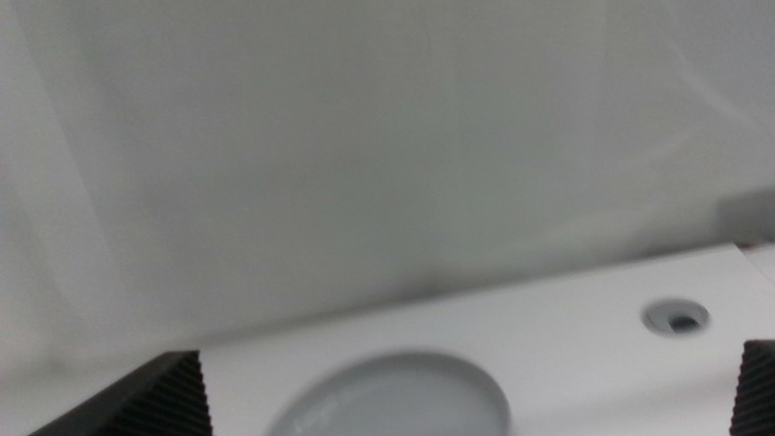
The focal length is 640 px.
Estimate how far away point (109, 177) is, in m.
0.58
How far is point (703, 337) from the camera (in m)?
0.53
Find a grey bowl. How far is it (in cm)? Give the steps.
Position in the image: (389, 418)
Opposite edges: (286, 413), (508, 413)
Size in the image = 508 − 286 = 222 px
Physical size ≈ 17.6 cm
Distance from the camera = focal length × physical size / size in the image = 640 × 17.6 / 222 = 50.7 cm
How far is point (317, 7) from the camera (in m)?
0.54
